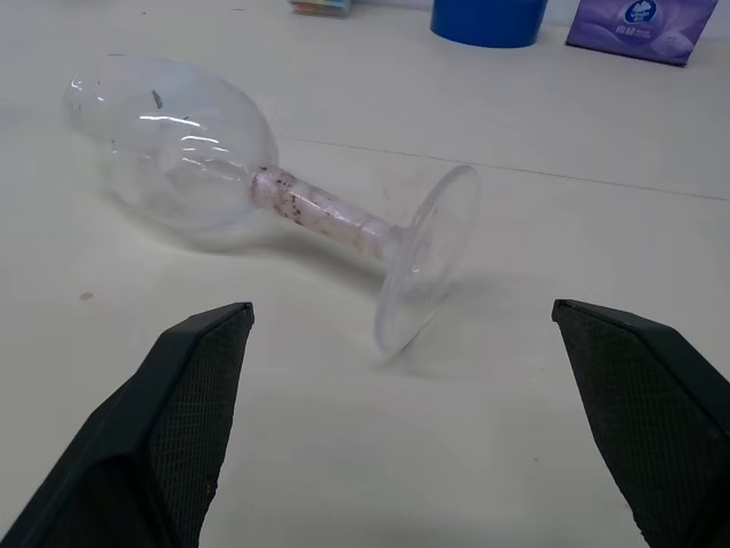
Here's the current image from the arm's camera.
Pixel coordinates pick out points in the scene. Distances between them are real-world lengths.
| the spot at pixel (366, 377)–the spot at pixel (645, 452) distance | 97 millimeters |
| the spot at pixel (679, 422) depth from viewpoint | 65 millimeters |
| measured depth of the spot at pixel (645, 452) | 72 millimeters |
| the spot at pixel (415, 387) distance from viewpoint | 155 millimeters |
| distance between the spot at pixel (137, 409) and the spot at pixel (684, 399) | 77 millimeters |
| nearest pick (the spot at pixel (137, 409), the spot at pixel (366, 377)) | The spot at pixel (137, 409) |
